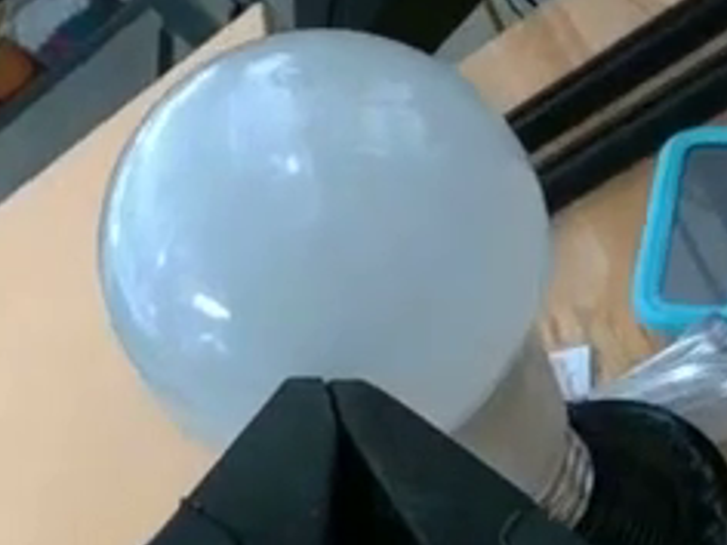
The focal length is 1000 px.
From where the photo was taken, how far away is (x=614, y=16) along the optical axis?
610 mm

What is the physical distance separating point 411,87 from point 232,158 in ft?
0.080

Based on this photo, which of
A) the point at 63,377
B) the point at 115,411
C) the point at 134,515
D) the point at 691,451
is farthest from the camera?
the point at 63,377

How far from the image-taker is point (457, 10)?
0.534 ft

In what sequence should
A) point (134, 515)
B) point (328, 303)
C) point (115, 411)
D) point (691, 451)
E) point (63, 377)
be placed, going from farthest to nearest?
point (63, 377) → point (115, 411) → point (134, 515) → point (691, 451) → point (328, 303)

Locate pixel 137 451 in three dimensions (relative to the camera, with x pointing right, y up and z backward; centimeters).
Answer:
(-14.6, -11.4, -62.8)

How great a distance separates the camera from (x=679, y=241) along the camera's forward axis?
452 mm

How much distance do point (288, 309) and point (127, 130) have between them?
2.884 feet

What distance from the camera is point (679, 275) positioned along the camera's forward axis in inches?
17.31

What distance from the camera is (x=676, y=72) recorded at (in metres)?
0.534

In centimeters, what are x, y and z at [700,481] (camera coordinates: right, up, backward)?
(5.5, -3.5, -17.5)

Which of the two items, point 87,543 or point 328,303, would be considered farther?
point 87,543

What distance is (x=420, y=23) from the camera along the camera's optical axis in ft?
0.521

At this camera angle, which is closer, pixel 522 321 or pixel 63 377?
pixel 522 321

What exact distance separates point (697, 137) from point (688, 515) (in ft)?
1.098

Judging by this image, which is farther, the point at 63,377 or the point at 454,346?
the point at 63,377

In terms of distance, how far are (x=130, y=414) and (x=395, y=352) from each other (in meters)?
0.574

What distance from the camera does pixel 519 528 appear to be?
73mm

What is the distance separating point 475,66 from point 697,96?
0.189 m

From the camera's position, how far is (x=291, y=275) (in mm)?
115

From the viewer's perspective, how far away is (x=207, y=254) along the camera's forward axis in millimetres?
117

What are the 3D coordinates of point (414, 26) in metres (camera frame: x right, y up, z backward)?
(0.008, 0.039, -0.158)

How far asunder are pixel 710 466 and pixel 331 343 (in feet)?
0.297
